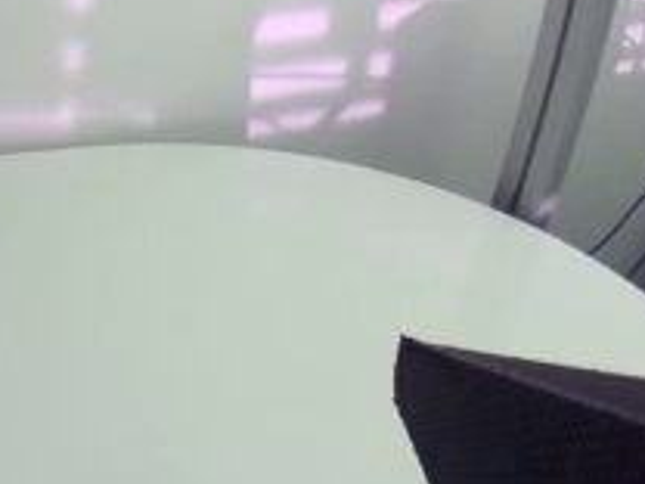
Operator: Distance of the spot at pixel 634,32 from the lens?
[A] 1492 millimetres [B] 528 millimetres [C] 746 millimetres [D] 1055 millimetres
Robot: [D] 1055 millimetres
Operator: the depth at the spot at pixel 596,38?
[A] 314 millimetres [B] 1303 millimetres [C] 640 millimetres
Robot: [C] 640 millimetres
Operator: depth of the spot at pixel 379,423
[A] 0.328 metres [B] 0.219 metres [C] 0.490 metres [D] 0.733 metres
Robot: [C] 0.490 metres
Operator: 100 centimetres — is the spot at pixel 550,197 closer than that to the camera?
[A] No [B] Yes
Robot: [B] Yes
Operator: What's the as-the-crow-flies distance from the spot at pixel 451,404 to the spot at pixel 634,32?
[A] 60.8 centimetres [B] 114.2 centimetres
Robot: [B] 114.2 centimetres
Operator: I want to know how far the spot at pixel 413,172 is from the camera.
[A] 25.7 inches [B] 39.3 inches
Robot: [B] 39.3 inches
